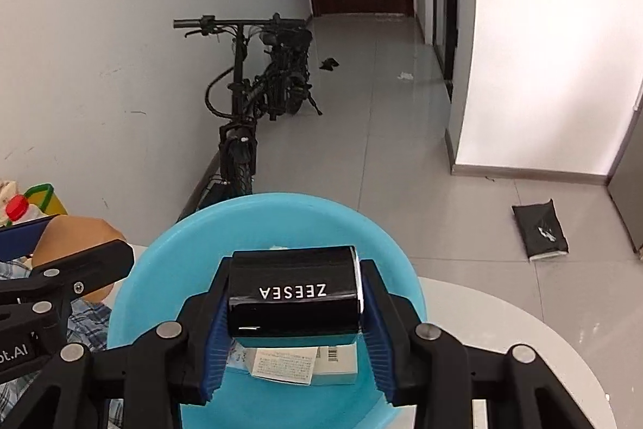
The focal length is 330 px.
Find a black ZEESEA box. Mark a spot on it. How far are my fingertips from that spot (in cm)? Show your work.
Where the fingertips would meet: pixel (296, 273), depth ≈ 12.9 cm
Black ZEESEA box: pixel (288, 296), depth ≈ 9.4 cm
Ahead = object depth - fingertip depth = 9.4 - 12.9 = -3.5 cm
Right of the fingertips ≈ -0.3 cm
Down from the fingertips ≈ -0.3 cm
Distance = √(ahead² + right² + down²) = √((-3.5)² + (-0.3)² + (-0.3)²) = 3.5 cm
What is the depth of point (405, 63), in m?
2.480
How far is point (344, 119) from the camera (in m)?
1.989
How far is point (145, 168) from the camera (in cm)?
125.4
